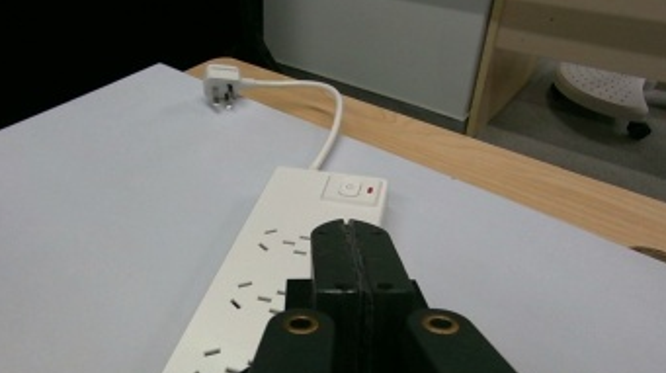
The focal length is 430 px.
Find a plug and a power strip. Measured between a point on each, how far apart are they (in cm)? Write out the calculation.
Plug: pixel (223, 77), depth: about 42.7 cm
Power strip: pixel (309, 198), depth: about 29.1 cm
Difference in the image plane: about 15.8 cm
Depth difference = 42.7 - 29.1 = 13.6 cm
Total distance = sqrt(difference in the image plane^2 + depth difference^2) = sqrt(15.8^2 + 13.6^2) = 20.8 cm
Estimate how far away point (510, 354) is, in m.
0.23
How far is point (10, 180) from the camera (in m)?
0.37
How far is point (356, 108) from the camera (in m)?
0.47
